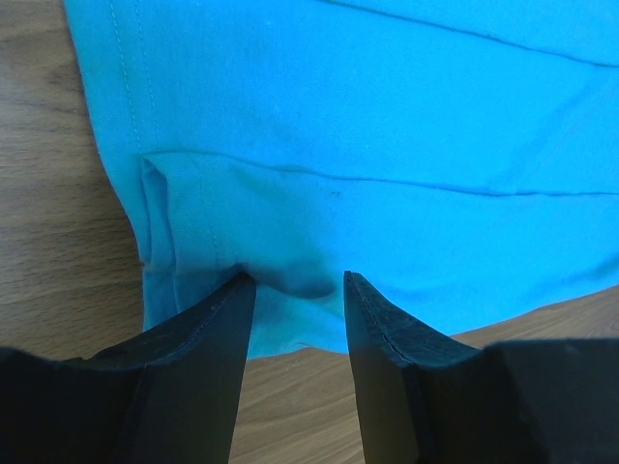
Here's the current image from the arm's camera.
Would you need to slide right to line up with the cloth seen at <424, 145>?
Yes.
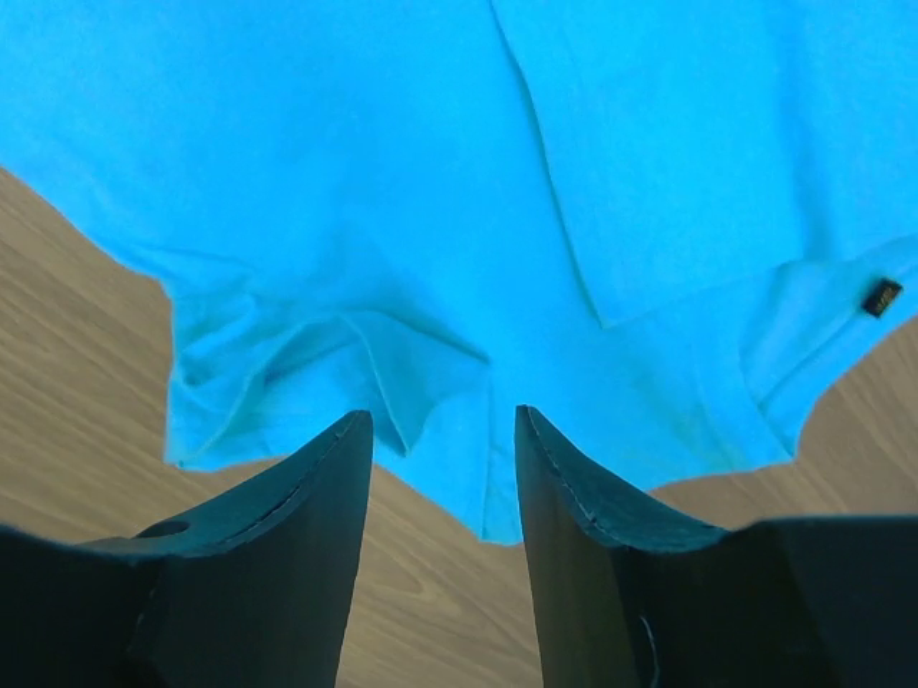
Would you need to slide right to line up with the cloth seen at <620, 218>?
Yes.
